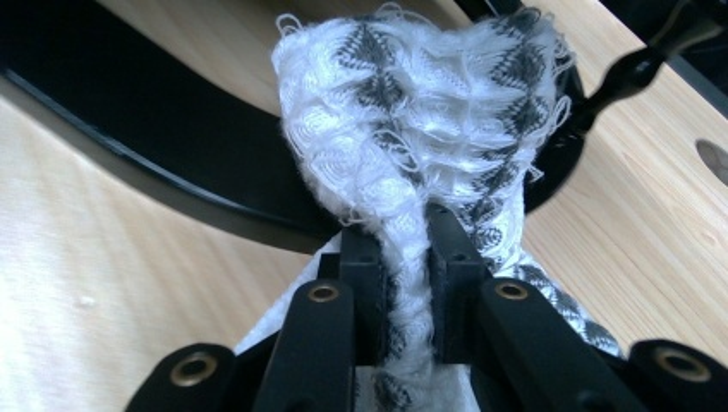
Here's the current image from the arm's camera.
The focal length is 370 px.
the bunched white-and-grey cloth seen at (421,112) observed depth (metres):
0.095
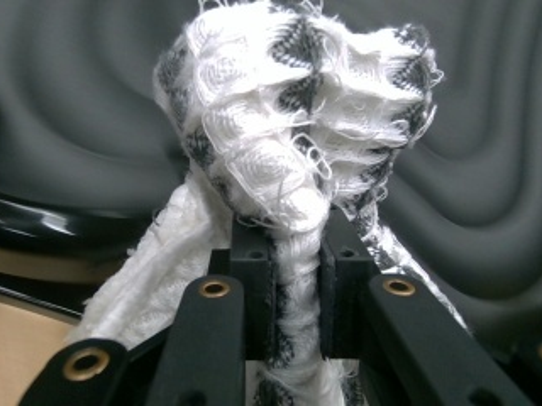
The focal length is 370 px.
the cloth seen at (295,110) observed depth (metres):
0.086
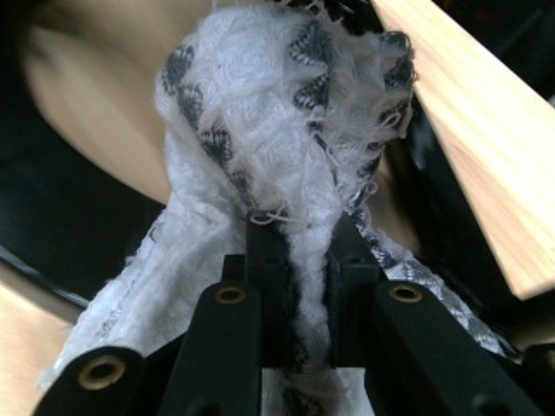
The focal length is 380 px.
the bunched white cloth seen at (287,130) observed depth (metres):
0.080
